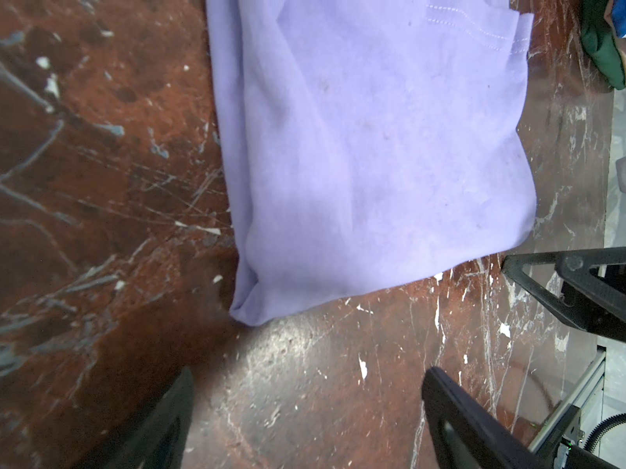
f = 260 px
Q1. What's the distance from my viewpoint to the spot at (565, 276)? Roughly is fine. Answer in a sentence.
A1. The spot at (565, 276) sits about 17 centimetres away.

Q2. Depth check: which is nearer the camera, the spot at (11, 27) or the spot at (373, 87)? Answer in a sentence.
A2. The spot at (11, 27) sits closer.

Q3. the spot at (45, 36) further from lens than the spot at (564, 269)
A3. nope

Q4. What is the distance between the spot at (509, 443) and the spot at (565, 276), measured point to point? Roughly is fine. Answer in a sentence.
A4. It's about 16 centimetres.

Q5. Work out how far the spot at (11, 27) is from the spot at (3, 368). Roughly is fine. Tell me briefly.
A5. Close to 9 centimetres.

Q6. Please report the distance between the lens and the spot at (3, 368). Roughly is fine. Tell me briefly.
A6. Approximately 7 centimetres.

